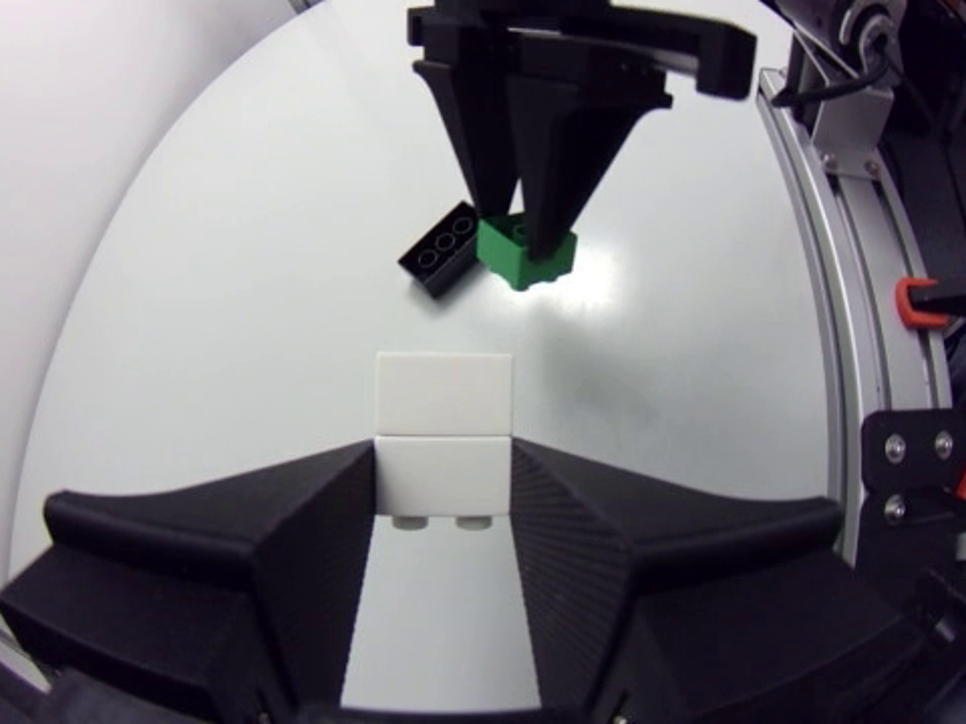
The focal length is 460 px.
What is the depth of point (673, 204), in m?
0.272
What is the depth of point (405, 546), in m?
0.240
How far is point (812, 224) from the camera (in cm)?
21.3
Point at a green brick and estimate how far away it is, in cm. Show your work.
Location: (504, 244)
Opposite edges: (479, 236), (569, 270)
Span in the image = √((569 − 479)² + (270 − 236)²) = 96 px
Real span ≈ 4.1 cm
Distance from the camera = focal length × real span / span in the image = 460 × 4.1 / 96 = 19.6 cm
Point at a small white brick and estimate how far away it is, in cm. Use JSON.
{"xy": [441, 473], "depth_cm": 10.2}
